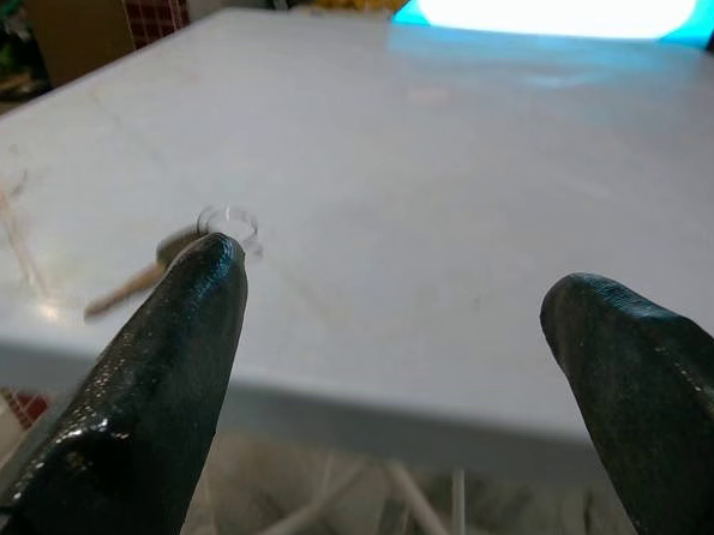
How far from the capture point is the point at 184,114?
0.444 m

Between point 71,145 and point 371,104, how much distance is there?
265 mm

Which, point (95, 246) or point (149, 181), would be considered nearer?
point (95, 246)

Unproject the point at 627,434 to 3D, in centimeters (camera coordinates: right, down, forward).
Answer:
(4.2, 2.6, 7.5)

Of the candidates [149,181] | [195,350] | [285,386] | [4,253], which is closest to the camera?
[195,350]

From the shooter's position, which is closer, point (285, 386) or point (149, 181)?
point (285, 386)

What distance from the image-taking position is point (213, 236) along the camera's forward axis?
0.322 feet

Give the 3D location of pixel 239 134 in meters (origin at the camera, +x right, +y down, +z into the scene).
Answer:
(-0.100, -0.112, 0.409)

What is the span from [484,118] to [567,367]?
0.398 m

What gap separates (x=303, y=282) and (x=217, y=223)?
8.0 centimetres

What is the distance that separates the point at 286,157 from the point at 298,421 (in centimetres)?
22.9

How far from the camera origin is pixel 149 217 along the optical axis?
0.989 feet

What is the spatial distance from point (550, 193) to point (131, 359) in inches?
12.88

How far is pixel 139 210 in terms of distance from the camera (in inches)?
12.12

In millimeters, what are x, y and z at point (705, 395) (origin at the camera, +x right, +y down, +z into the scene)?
(45, 16, 62)

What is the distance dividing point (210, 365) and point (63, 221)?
27.5 cm

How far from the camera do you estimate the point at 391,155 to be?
15.06 inches

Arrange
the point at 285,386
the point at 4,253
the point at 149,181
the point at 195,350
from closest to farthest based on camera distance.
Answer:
the point at 195,350, the point at 285,386, the point at 4,253, the point at 149,181

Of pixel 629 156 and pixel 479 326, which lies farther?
pixel 629 156

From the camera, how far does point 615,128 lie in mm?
440

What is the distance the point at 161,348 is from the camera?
0.216 ft

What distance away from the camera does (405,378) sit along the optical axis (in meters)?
0.205

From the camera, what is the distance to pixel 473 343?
222 millimetres
